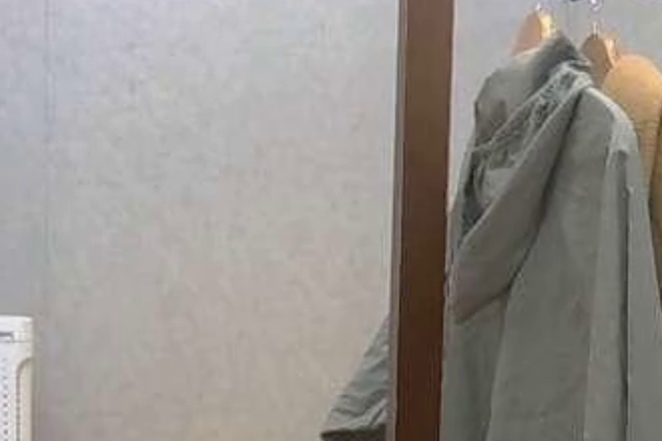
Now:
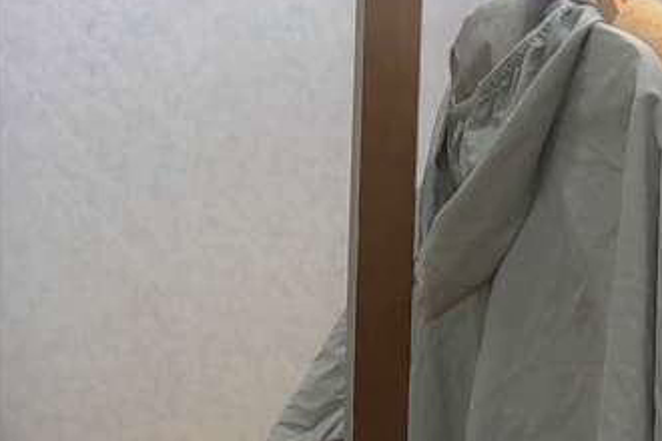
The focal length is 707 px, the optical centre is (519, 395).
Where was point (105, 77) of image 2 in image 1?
[142, 93]
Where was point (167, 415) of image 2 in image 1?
[198, 410]
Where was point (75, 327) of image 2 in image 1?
[114, 327]
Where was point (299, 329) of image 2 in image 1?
[320, 329]
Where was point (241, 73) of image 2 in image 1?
[267, 87]
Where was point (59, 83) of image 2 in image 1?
[101, 99]
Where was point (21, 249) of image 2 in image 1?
[65, 254]
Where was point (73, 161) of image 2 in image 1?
[113, 172]
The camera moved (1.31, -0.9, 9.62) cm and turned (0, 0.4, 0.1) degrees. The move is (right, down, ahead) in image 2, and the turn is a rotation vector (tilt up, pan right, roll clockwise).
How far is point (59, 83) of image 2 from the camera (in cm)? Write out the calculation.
In image 1: (101, 99)
Lens distortion: too large to triangulate
Depth: about 139.1 cm
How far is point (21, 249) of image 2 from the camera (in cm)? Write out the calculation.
In image 1: (65, 254)
Lens distortion: too large to triangulate
Depth: about 136.1 cm
